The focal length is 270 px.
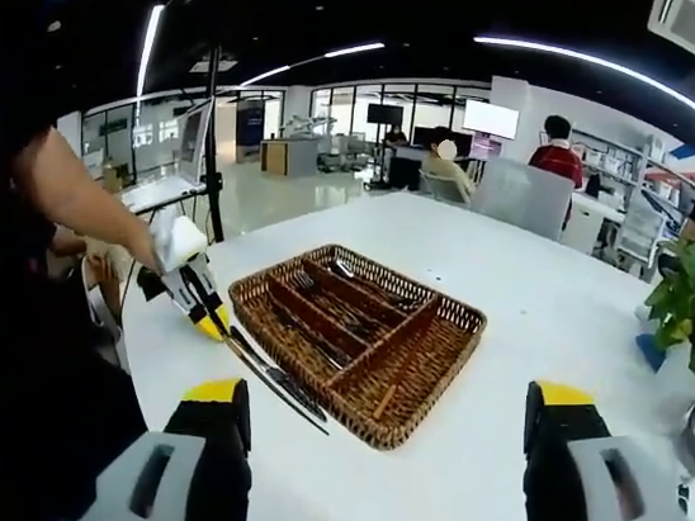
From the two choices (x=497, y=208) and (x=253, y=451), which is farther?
(x=497, y=208)

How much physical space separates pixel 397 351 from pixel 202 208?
4004 millimetres

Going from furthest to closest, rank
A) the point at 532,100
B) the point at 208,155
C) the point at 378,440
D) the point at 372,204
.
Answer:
1. the point at 532,100
2. the point at 372,204
3. the point at 208,155
4. the point at 378,440

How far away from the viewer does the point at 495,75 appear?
13.386 ft

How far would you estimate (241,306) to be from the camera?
1.235 feet

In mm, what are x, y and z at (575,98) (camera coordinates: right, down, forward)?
(4146, -3206, 2955)

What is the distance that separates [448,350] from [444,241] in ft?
1.436

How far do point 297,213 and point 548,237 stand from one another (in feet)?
9.707

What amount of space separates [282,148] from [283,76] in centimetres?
267.5

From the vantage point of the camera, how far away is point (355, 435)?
0.258m

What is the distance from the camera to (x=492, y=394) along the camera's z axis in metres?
0.294

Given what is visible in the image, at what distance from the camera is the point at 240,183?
4879mm

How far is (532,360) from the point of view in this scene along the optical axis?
0.337 metres

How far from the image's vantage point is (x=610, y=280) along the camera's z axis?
55.4 centimetres

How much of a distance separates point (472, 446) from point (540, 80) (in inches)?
242.00

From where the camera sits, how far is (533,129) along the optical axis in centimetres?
396.7

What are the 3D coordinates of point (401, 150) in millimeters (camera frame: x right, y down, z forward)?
(929, -2007, 4489)

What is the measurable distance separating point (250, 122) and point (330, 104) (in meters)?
2.051

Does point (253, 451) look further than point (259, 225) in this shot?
No

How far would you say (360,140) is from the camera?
5.564m

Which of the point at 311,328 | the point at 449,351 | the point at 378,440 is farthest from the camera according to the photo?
the point at 311,328

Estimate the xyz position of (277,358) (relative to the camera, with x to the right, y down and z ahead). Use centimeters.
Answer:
(-9.8, 13.0, 33.8)
